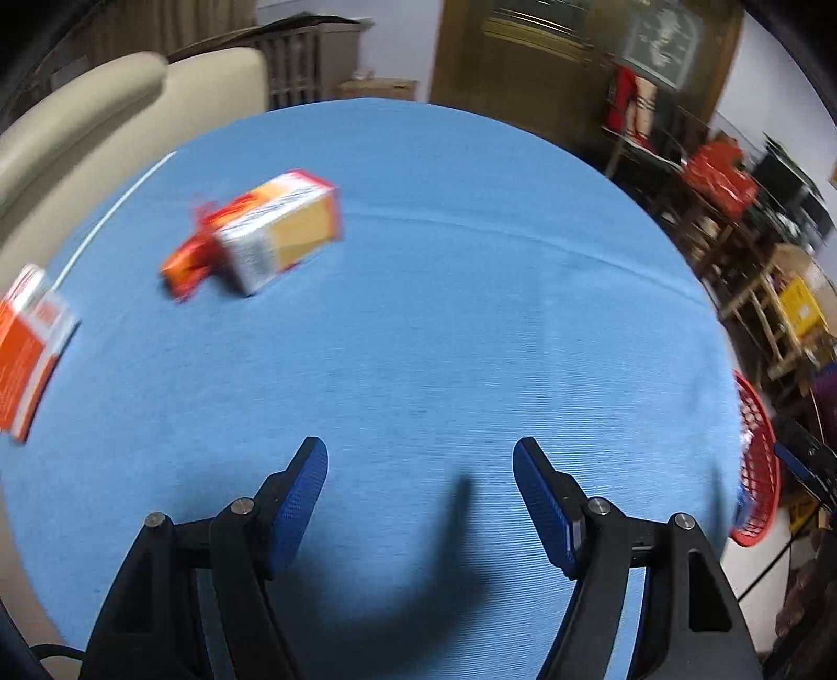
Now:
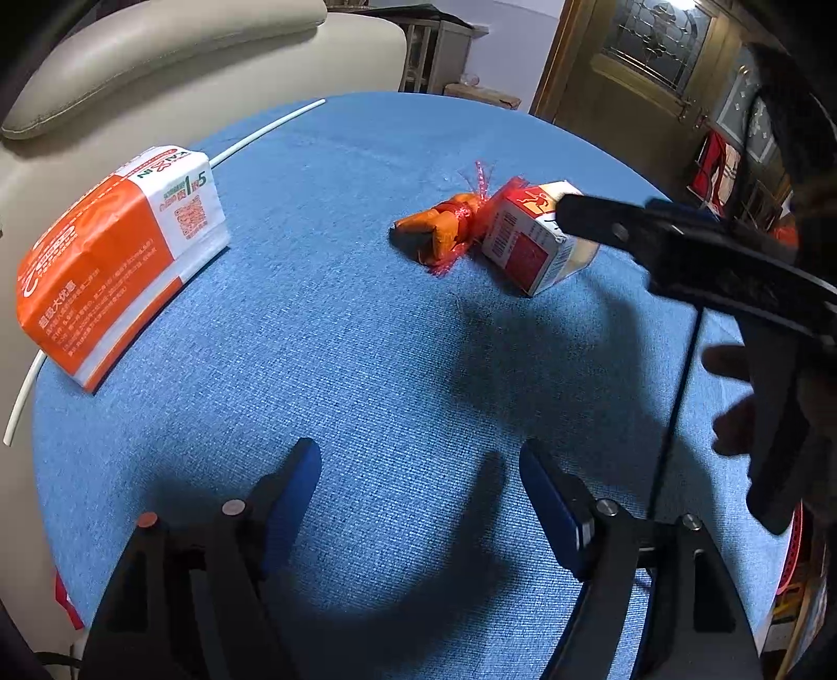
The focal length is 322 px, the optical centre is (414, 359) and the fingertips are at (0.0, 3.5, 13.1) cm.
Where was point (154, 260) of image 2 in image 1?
[34, 349]
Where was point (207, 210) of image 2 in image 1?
[55, 305]
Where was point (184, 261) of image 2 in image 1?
[52, 348]
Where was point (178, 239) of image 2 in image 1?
[44, 330]
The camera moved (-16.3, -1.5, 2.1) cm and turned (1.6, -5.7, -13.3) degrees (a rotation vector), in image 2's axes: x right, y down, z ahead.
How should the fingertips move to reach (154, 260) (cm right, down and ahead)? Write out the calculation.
In image 1: (34, 349)
Lens distortion: too large to triangulate
Depth by eye ≈ 11.1 cm
Right of the camera ≈ -12.5 cm
Down from the camera ≈ -4.7 cm
From the fingertips = (right, down, depth) - fingertips = (-12.5, -4.7, 11.1) - (0.0, 3.5, 13.1) = (-12.5, -8.2, -2.0) cm
Between the fingers? no
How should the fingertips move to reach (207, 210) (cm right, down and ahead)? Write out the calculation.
In image 1: (55, 305)
Lens distortion: too large to triangulate
Depth by eye ≈ 12.7 cm
Right of the camera ≈ -10.6 cm
Down from the camera ≈ -7.6 cm
From the fingertips = (right, down, depth) - fingertips = (-10.6, -7.6, 12.7) - (0.0, 3.5, 13.1) = (-10.6, -11.1, -0.4) cm
Between the fingers? no
